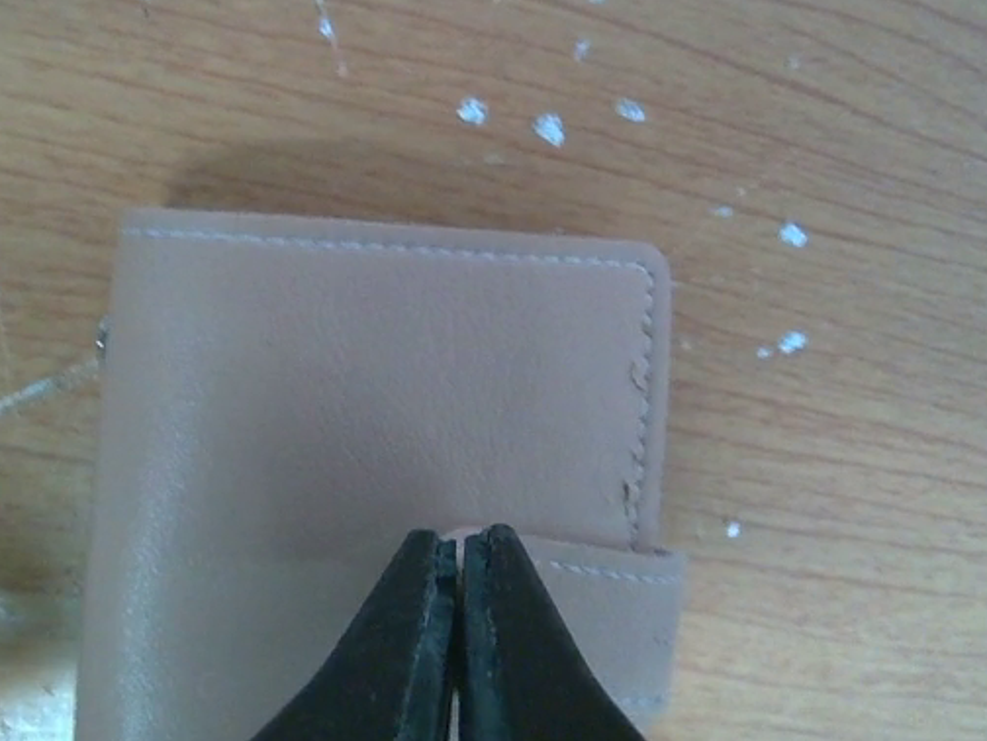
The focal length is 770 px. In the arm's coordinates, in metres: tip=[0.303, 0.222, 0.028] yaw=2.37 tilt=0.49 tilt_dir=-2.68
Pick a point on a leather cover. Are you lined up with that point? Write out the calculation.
Leather cover: pixel (328, 389)
Spot straight below the gripper: (443, 507)
Error right in the image ≈ -0.017 m
Error up in the image ≈ 0.021 m
Image right, in the arm's axes = (cos(yaw), sin(yaw)) = (cos(2.37), sin(2.37)) = (-0.717, 0.697)
Image up, in the arm's axes = (-sin(yaw), cos(yaw)) = (-0.697, -0.717)
Move = error right · image right + error up · image up = -0.017 · (-0.717, 0.697) + 0.021 · (-0.697, -0.717) = (-0.002, -0.027) m
New position = tip + move = (0.303, 0.222) + (-0.002, -0.027) = (0.301, 0.195) m
Distance to move = √((-0.002)² + (-0.027)²) = 0.027 m
Lined up (within 0.02 m)? 0.027 ≥ 0.02, so no
